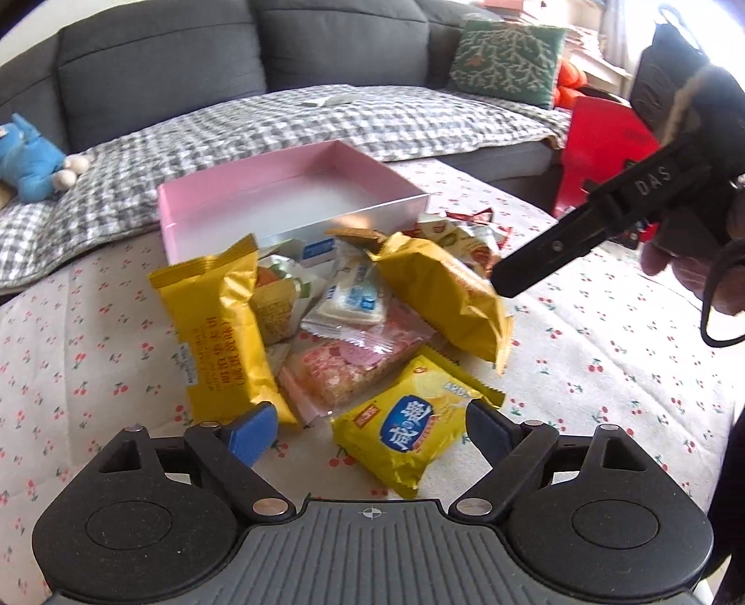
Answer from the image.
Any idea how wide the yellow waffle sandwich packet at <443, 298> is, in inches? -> approx. 1.8 in
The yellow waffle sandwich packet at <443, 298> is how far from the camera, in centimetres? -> approx. 22.2 cm
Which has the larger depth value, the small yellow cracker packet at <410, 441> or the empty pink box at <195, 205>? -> the empty pink box
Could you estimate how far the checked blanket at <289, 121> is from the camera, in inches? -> approx. 18.3 in
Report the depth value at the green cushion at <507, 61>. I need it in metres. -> approx. 0.839 m
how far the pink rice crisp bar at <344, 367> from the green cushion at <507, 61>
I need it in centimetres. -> approx. 118.0 cm
